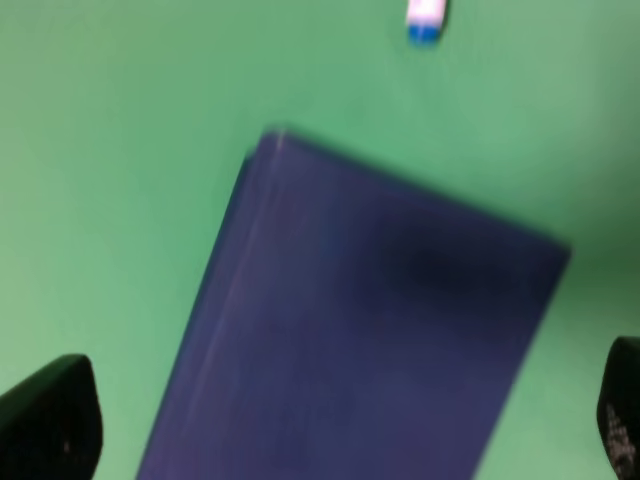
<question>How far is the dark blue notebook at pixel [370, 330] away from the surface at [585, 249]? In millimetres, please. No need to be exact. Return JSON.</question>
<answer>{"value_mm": 114}</answer>
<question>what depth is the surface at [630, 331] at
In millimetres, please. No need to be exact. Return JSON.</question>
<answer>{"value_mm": 310}</answer>
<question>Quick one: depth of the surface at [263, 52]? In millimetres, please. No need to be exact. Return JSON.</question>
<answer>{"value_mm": 290}</answer>
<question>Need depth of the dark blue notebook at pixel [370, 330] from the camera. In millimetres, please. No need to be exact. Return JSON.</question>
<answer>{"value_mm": 297}</answer>
